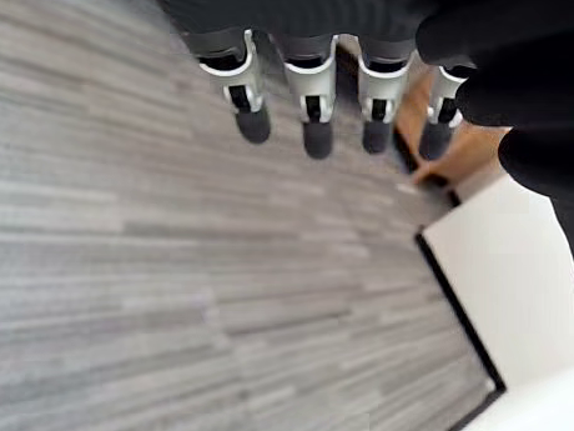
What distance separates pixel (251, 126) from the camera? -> Maybe 14.7 centimetres.
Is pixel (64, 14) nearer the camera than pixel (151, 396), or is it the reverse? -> Pixel (151, 396) is closer.
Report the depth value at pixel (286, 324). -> Looks like 80.1 centimetres.
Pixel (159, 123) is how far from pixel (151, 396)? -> I'd say 61.4 centimetres.
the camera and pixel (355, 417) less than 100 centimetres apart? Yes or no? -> Yes.
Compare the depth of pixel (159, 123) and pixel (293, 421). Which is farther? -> Pixel (159, 123) is the farther one.
